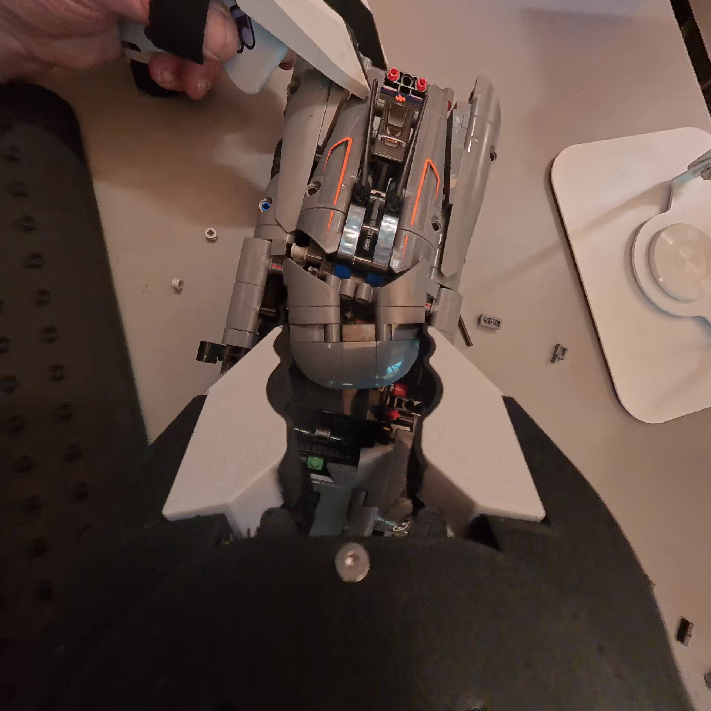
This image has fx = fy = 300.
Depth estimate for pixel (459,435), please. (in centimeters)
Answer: 7.8 cm
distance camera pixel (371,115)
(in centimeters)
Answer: 14.5 cm
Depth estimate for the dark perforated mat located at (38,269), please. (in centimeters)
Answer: 16.8 cm
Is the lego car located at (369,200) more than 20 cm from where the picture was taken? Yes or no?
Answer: no
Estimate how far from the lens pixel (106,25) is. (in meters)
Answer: 0.150 m
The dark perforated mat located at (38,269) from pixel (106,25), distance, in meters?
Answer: 0.130 m
